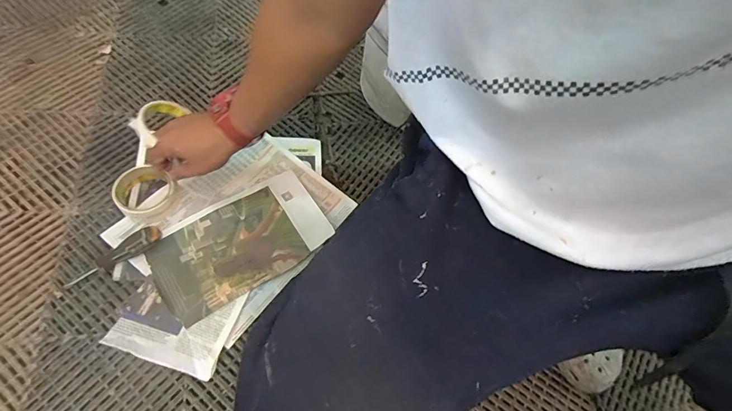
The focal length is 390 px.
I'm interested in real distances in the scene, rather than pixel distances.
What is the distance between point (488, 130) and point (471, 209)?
0.238 feet

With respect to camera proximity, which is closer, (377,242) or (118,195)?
(377,242)

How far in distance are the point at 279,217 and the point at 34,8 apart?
0.68 m

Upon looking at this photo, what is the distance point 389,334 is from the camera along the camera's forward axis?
0.988 feet

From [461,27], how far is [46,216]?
2.304 feet

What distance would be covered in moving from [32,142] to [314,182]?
0.49 meters

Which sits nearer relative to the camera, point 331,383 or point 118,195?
point 331,383

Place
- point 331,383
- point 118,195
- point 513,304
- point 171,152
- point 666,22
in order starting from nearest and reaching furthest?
point 666,22 → point 331,383 → point 513,304 → point 171,152 → point 118,195

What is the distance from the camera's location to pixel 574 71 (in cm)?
22.1

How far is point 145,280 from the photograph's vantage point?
59.8 centimetres

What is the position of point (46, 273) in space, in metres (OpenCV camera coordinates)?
(-0.480, 0.102, 0.590)

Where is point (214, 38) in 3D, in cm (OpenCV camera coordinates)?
(-32.5, -35.9, 84.4)

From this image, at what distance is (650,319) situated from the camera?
1.092 ft

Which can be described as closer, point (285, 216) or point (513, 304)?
point (513, 304)

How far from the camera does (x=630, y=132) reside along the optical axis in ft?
0.83

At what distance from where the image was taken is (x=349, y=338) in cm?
29.5

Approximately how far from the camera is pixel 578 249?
0.33m

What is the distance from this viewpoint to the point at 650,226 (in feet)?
0.99

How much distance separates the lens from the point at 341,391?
287 mm

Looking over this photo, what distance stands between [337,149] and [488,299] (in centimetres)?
51.9

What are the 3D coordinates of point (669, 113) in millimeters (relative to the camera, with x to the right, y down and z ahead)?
(180, -55, 233)

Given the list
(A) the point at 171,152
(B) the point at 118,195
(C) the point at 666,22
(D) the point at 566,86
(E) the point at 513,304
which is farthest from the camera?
(B) the point at 118,195

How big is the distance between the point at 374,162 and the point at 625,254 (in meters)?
0.52
